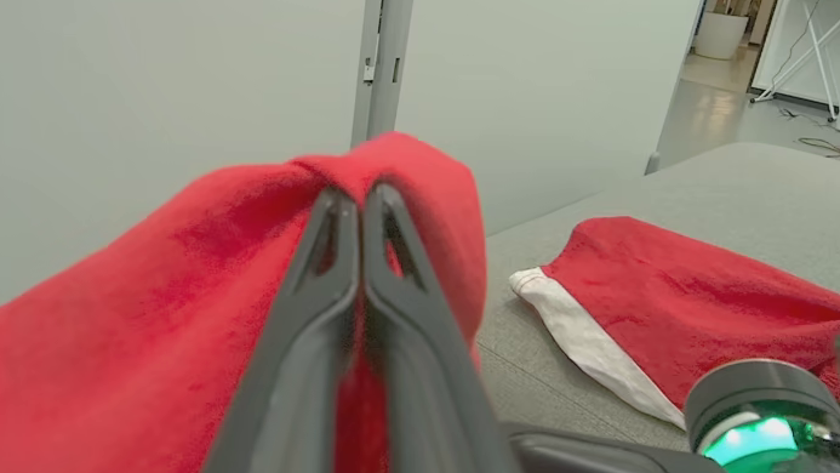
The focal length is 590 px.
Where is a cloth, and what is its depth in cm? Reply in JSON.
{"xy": [661, 306], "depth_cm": 42.7}
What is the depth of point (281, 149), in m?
0.724
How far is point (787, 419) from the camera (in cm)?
14.8
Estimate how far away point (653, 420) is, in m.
0.416
